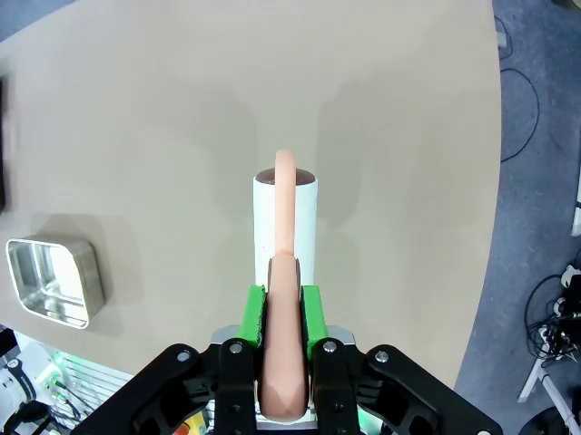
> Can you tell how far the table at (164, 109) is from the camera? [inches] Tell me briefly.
The camera sees the table at (164, 109) at a depth of 14 inches.
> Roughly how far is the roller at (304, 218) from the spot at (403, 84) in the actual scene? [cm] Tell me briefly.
Measured in 3D, the distance from the roller at (304, 218) to the spot at (403, 84) is 20 centimetres.
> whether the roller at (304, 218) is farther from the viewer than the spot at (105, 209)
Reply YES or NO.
NO.
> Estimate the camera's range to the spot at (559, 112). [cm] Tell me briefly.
Measured from the camera, the spot at (559, 112) is 99 centimetres away.
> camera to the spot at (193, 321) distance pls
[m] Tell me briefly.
The range from the camera to the spot at (193, 321) is 0.42 metres.
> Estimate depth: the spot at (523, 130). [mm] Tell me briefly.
The camera is separated from the spot at (523, 130) by 1042 millimetres.
